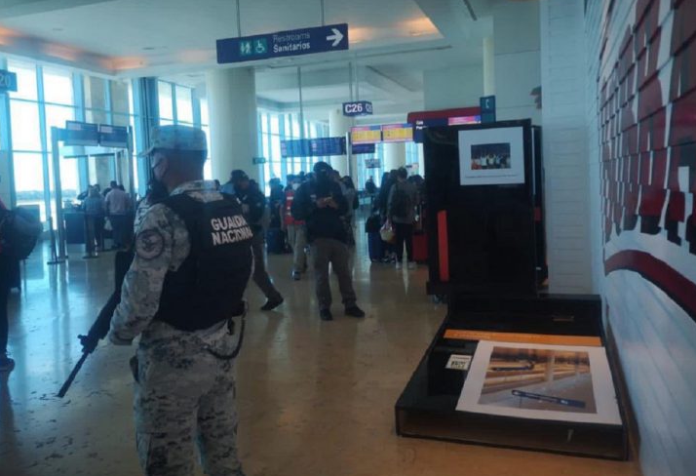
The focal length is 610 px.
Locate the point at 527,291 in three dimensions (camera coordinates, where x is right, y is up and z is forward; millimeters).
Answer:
(1545, -456, 5183)

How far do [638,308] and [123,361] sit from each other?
3.98 metres

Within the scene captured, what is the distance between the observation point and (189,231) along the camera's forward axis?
78.8 inches

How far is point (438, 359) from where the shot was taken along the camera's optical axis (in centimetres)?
375

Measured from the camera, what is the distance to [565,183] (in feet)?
18.1

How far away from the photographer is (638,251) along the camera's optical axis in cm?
222

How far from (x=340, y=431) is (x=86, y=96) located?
1649 cm

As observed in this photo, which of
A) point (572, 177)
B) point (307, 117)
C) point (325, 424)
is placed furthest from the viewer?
point (307, 117)

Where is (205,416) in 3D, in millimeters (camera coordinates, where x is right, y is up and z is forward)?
(-521, -649, 2225)

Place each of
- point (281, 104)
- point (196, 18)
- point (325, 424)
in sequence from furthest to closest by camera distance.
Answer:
point (281, 104), point (196, 18), point (325, 424)

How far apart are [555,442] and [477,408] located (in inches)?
16.5

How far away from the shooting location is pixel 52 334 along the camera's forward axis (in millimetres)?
5961

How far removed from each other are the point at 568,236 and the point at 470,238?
999mm

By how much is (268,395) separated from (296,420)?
0.49 metres

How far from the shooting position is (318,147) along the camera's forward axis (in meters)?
21.5

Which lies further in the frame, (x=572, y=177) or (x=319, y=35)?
(x=319, y=35)

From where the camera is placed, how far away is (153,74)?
52.3ft

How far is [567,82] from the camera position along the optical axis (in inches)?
215

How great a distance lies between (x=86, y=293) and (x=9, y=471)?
549cm

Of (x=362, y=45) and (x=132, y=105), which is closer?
(x=362, y=45)

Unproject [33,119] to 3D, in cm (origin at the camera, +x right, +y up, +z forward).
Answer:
(-824, 311, 1596)

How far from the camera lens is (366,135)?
23.2 meters

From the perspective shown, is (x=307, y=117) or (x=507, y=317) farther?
(x=307, y=117)
